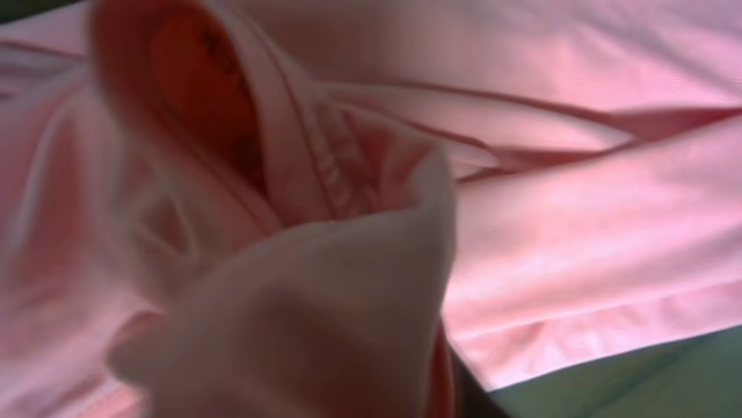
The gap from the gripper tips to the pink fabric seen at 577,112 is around 10.7 cm.
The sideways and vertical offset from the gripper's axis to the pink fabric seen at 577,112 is 7.3 cm right and 4.5 cm up.
